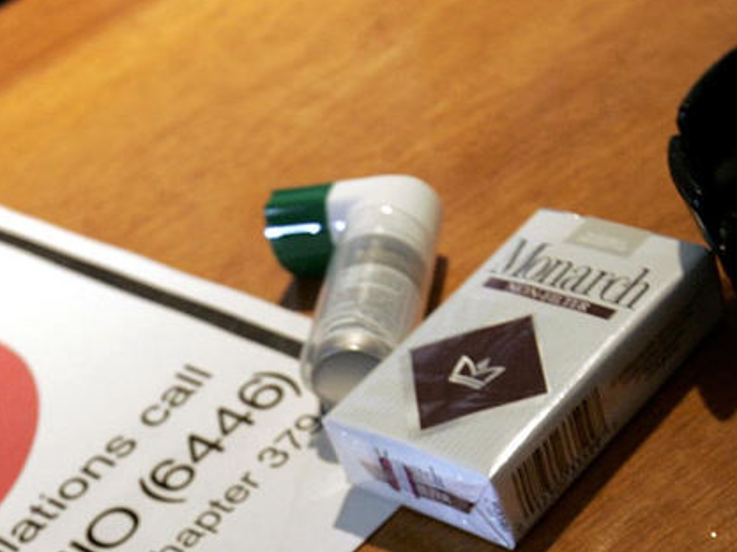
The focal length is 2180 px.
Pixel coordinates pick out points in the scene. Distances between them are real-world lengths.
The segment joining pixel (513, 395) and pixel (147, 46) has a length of 27 cm.
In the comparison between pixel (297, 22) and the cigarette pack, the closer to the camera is the cigarette pack.
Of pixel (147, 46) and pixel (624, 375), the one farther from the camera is pixel (147, 46).
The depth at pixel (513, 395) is 52 cm.
